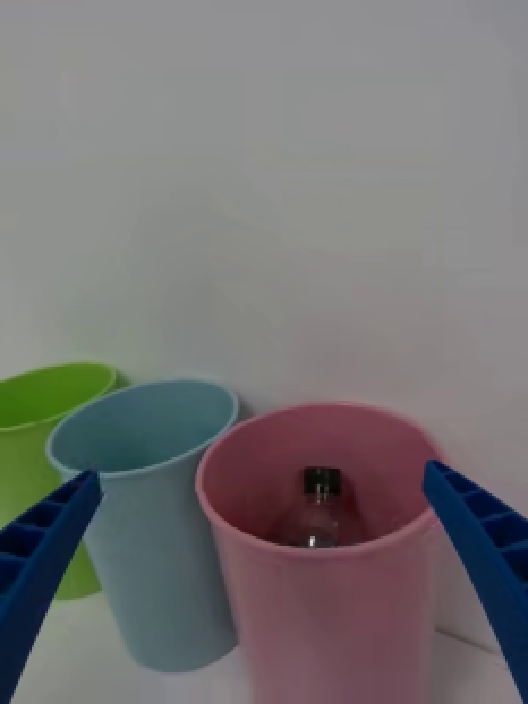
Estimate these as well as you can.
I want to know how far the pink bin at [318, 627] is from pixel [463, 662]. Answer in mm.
213
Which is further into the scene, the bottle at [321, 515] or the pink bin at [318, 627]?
bottle
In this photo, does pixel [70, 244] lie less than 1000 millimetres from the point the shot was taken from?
yes
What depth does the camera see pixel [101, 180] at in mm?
420
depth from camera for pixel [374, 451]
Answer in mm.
354
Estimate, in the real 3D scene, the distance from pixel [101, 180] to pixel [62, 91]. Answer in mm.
85
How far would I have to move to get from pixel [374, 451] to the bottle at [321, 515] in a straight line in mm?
69
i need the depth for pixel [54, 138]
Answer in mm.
429
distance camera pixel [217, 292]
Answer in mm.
397
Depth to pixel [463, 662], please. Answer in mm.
366
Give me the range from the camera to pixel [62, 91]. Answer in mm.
401
